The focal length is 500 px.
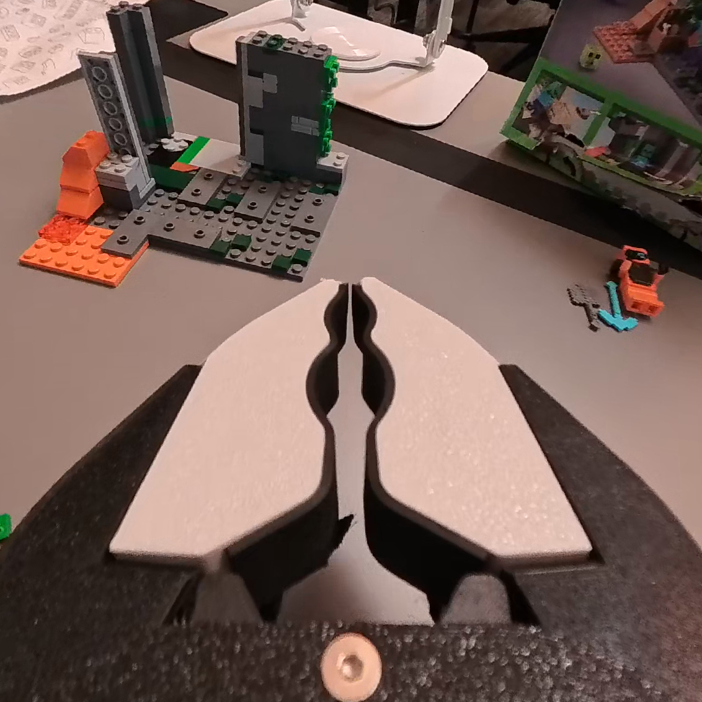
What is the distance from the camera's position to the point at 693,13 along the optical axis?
9.74 inches

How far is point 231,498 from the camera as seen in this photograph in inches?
2.84

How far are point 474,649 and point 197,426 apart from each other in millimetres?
52

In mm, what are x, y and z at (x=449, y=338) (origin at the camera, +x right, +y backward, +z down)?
(20, -103, -3)

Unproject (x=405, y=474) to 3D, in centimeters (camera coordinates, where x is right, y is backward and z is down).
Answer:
(0.8, -7.6, 1.8)

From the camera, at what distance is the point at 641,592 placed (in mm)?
62

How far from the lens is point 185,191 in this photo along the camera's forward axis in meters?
0.268

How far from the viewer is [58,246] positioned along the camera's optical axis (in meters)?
0.236

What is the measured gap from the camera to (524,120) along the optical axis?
330 millimetres

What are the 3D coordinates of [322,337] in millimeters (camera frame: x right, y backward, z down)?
(-6, -103, -4)

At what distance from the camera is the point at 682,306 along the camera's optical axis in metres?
0.268

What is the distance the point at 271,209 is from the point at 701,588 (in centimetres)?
24.9

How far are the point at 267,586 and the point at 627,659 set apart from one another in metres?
0.045

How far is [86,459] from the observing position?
0.078 metres

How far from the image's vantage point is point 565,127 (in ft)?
1.036
